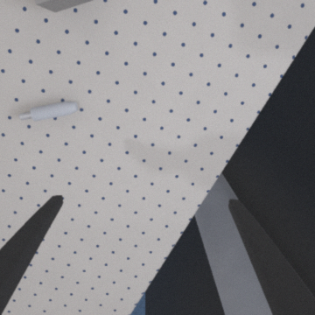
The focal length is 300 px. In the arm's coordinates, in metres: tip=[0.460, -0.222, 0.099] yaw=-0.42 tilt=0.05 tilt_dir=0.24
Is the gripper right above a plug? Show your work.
Plug: at (50, 111)
Spot straight below the gripper: (145, 136)
Error right in the picture ≈ -0.073 m
Error up in the picture ≈ 0.022 m
Picture right, in the arm's axes = (cos(yaw), sin(yaw)) = (cos(-0.42), sin(-0.42)) = (0.913, -0.408)
Picture up, in the arm's axes = (-sin(yaw), cos(yaw)) = (0.408, 0.913)
Move = error right × picture right + error up × picture up = -0.073 × (0.913, -0.408) + 0.022 × (0.408, 0.913) = (-0.058, 0.050) m
Goal = tip + move = (0.460, -0.222) + (-0.058, 0.050) = (0.402, -0.172) m
Length of the move = √((-0.058)² + 0.050²) = 0.077 m
Lined up (within 0.02 m)? 0.077 ≥ 0.02, so no
